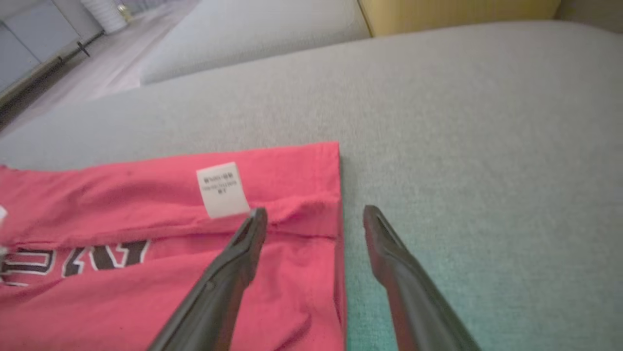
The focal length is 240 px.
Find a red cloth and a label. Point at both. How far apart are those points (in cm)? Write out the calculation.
Red cloth: at (100, 298), depth: about 15.3 cm
Label: at (224, 196), depth: about 14.4 cm
Offset in the image plane: about 11.0 cm
Depth offset = 15.3 - 14.4 = 0.9 cm
Distance = sqrt(offset in the image plane^2 + depth offset^2) = sqrt(11.0^2 + 0.9^2) = 11.0 cm
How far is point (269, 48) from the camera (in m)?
0.491
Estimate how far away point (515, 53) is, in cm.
24.5
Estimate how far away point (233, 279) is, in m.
0.074
